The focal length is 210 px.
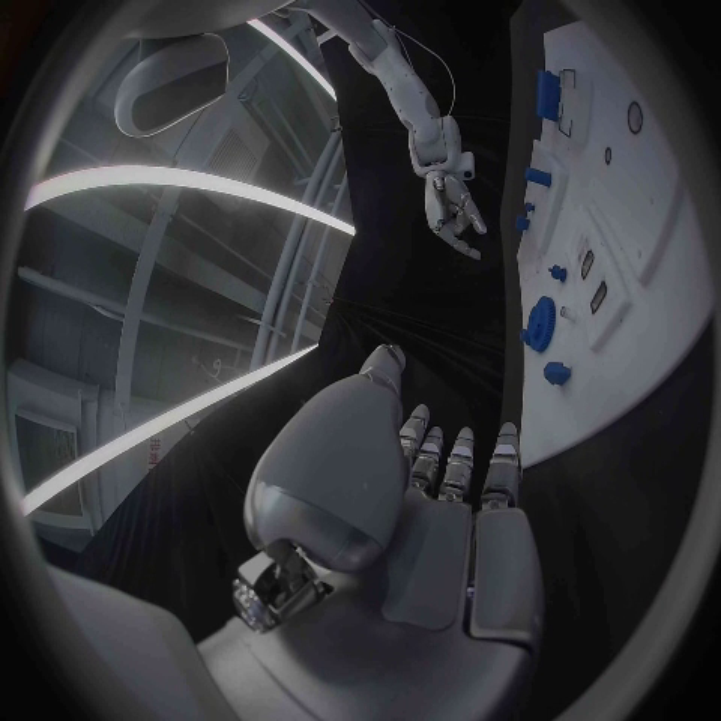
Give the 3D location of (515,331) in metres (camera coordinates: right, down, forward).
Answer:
(0.261, -0.043, 0.296)

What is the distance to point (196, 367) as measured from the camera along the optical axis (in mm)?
1984

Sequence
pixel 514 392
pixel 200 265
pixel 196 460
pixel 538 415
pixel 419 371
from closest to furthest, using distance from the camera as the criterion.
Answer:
pixel 538 415
pixel 514 392
pixel 196 460
pixel 419 371
pixel 200 265

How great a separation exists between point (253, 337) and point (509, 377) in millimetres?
2801

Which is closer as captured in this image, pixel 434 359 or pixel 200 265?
pixel 434 359

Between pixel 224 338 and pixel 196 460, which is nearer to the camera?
pixel 196 460

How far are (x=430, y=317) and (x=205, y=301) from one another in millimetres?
2294

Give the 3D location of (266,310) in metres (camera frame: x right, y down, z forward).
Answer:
(-1.148, -0.491, 2.241)

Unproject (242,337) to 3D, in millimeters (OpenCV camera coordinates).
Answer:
(-1553, -255, 2360)

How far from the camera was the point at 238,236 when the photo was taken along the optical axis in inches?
79.36

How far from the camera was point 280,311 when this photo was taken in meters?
2.347

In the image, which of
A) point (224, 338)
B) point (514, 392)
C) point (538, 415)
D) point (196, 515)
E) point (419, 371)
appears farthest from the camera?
point (224, 338)

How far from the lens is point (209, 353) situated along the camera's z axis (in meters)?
2.091

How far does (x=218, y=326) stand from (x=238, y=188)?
4.506 feet

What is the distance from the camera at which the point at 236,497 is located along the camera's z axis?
0.548 meters

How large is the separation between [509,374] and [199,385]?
2.878m

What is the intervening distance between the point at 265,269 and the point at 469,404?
8.696 ft

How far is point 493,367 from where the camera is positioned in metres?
0.908

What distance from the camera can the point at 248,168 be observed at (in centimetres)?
188.5

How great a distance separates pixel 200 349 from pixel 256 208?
5.124 ft

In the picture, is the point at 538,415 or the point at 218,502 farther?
the point at 218,502

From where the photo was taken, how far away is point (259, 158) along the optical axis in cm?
195.2

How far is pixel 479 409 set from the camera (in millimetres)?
826
